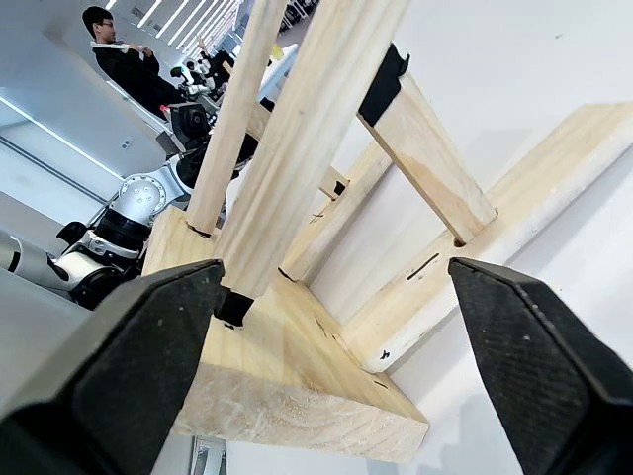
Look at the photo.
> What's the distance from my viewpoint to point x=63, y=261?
roughly 37.7 centimetres
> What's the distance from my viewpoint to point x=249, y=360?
roughly 11.8 centimetres
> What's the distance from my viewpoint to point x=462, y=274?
roughly 9.3 centimetres
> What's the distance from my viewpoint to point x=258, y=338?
roughly 13.6 centimetres
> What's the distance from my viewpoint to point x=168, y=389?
roughly 6.9 centimetres
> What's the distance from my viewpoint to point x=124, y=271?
roughly 41.1 centimetres
